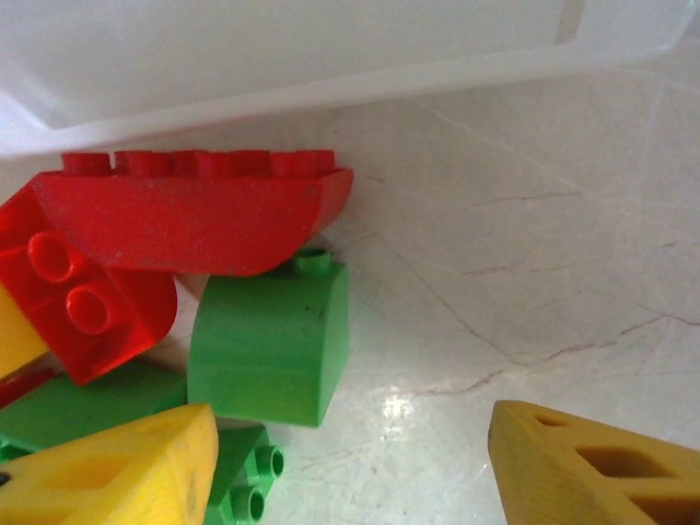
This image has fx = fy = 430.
In the left-right direction, the small green studded plastic brick @ [59, 412] is displaced from the claw by 3 inches to the left.
Aligning the TCP with the green lego @ [268, 354] requires a shift to the left.
